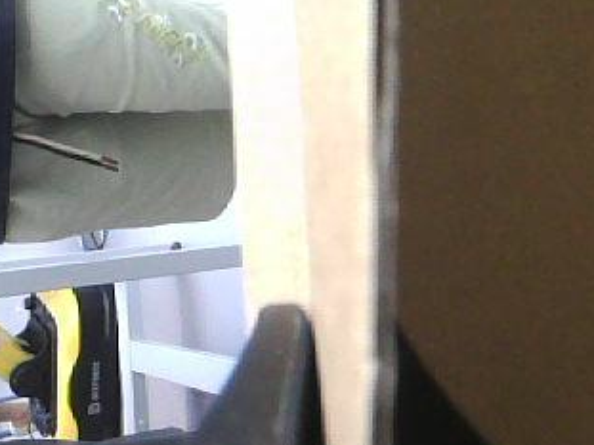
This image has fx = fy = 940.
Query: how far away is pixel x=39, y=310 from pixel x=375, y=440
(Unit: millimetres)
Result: 2688 millimetres
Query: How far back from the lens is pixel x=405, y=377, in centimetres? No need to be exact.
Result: 10 centimetres
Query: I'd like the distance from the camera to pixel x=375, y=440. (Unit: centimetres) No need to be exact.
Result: 9 centimetres
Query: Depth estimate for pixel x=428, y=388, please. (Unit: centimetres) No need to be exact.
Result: 9 centimetres
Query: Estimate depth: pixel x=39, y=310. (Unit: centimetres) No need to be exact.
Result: 267 centimetres
